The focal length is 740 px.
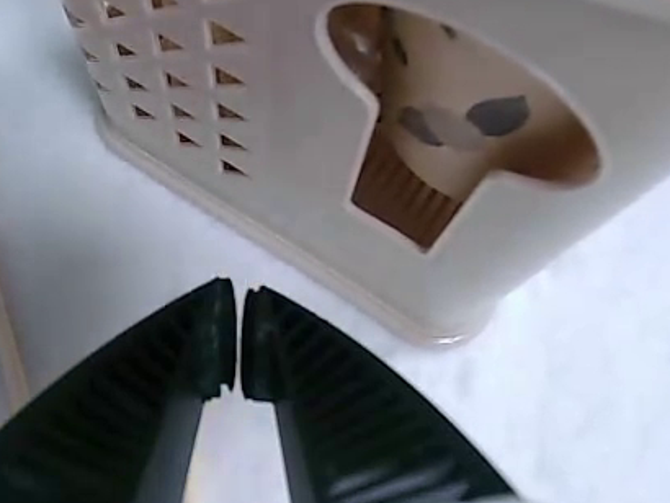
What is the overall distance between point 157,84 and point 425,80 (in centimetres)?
7.8

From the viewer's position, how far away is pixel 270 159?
0.181 m

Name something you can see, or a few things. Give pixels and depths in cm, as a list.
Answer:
- cups (424,157): 15.7 cm
- cream perforated plastic basket (237,35): 14.3 cm

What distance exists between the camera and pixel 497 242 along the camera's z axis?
0.156 meters

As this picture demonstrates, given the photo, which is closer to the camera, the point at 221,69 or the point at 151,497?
the point at 151,497

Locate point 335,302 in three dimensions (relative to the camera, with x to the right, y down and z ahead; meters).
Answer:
(0.000, 0.016, 0.230)

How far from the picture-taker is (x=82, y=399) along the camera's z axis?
4.05 inches

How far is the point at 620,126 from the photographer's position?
107 millimetres

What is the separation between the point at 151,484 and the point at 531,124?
0.262 feet

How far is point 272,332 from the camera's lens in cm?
12.6

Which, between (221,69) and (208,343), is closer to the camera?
(208,343)

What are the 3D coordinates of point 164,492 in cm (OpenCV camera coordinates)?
(-2.4, 3.3, 10.3)

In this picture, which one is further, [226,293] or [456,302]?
[456,302]

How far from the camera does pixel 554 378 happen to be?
9.07 inches

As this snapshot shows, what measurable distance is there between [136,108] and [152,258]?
0.159ft

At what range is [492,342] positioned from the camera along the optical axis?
0.232m

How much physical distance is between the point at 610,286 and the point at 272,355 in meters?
0.153

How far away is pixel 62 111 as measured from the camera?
0.798ft
